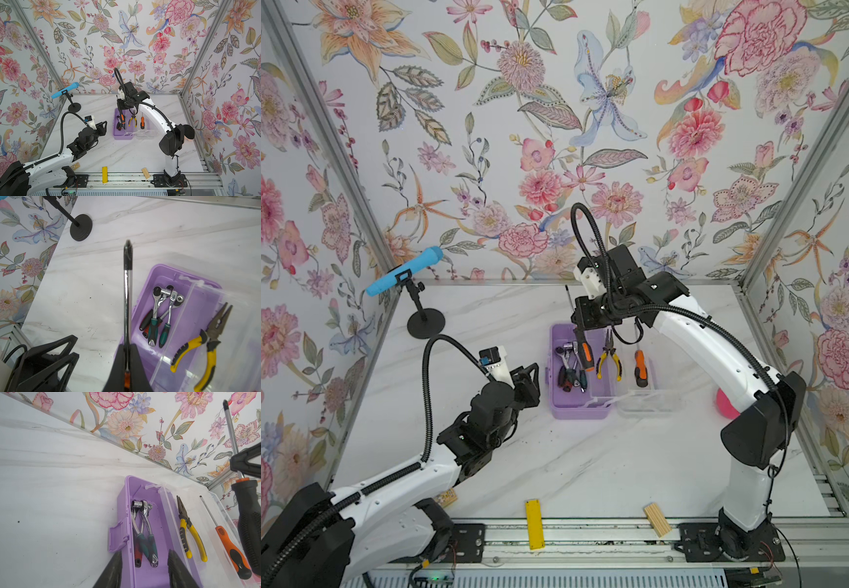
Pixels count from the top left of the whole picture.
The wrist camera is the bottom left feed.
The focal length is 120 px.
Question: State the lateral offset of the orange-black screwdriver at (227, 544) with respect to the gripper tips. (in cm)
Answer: Right by 18.4 centimetres

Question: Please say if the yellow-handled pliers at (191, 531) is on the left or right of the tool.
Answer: Right

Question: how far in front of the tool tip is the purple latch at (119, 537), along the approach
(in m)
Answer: 0.121 metres

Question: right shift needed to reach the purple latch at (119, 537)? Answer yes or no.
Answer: No

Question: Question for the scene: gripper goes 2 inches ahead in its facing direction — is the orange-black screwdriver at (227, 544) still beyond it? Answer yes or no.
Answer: Yes

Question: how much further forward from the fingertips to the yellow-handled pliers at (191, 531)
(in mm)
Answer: 166 millimetres

